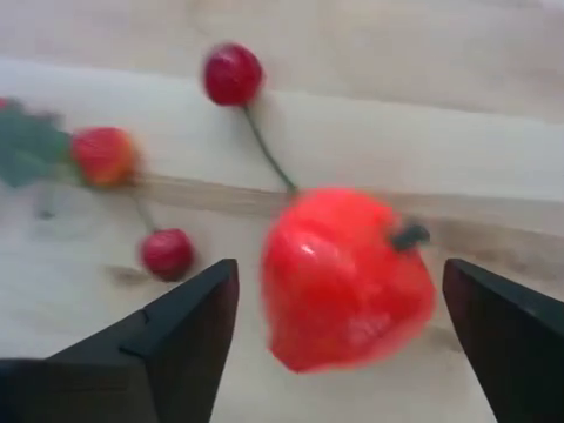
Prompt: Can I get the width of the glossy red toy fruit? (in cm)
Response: 5.7cm.

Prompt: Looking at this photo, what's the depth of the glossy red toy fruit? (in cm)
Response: 11.7cm.

